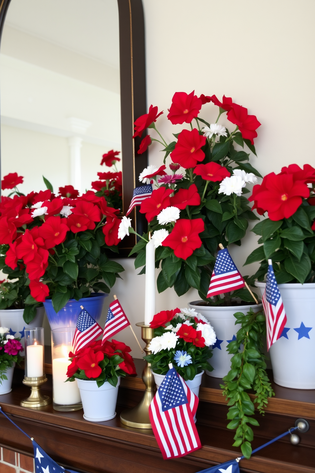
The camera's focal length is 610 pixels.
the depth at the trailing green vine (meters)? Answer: 1.13 metres
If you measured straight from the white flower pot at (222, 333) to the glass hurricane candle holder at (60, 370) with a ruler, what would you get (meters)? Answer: 0.38 metres
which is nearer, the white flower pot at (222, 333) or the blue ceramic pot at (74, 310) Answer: The white flower pot
